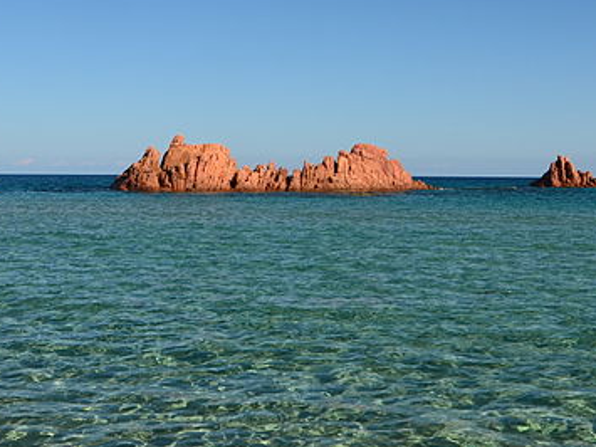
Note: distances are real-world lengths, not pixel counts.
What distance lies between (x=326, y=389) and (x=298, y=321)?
6.32 metres

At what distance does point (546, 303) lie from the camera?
22.7m

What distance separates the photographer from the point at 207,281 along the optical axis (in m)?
28.3

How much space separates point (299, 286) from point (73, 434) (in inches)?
605

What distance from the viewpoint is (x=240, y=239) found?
46.6m

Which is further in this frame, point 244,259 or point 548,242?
point 548,242

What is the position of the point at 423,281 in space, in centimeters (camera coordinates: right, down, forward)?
(453, 207, 2794)

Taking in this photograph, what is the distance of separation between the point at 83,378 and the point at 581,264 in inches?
949

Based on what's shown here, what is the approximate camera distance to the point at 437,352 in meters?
16.7

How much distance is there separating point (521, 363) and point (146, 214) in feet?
207

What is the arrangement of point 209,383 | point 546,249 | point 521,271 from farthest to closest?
point 546,249, point 521,271, point 209,383

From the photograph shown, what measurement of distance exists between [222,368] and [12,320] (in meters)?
7.79

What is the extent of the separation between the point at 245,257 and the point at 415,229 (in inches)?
863

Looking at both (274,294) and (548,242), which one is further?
(548,242)

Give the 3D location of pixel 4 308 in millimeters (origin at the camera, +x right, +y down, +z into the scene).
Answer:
(-8088, 2322, 22497)

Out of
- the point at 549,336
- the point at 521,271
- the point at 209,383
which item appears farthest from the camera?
the point at 521,271

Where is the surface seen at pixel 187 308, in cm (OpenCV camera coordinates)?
(-308, 237, 2253)

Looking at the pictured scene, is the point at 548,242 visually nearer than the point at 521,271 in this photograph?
No

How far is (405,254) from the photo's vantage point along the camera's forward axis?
37569mm

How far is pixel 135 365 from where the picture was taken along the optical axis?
15.8 metres

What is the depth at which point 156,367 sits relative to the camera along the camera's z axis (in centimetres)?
1560

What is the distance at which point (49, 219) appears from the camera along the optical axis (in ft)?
218

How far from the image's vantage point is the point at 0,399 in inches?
533
